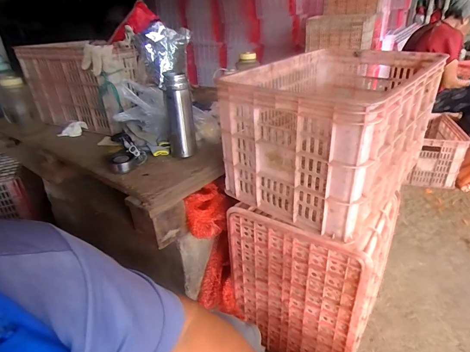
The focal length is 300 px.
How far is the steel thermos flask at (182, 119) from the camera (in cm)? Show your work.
Edge pixels: (175, 72), (184, 158)
True size ≈ 24.0 cm
Size in the image = sqrt((184 - 175)^2 + (158 - 72)^2) = 86 px
Distance from the camera = focal length * true size / size in the image = 300 * 24.0 / 86 = 83.7 cm
